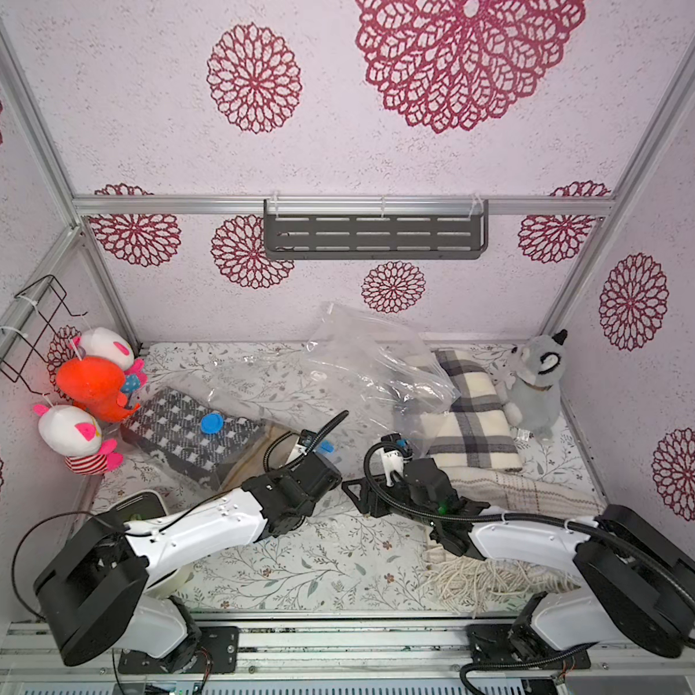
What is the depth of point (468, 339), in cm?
128.3
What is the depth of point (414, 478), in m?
0.679
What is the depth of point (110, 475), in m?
0.981
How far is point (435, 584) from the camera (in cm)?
80.9
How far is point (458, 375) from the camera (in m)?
1.117
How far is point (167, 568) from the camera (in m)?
0.478
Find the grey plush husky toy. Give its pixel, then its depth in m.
(525, 398), 0.987 m
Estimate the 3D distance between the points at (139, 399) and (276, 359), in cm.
37.0
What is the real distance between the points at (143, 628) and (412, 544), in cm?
52.8
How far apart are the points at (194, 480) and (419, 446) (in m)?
0.494
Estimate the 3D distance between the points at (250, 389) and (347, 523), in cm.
43.5
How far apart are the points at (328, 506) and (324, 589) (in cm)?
16.7
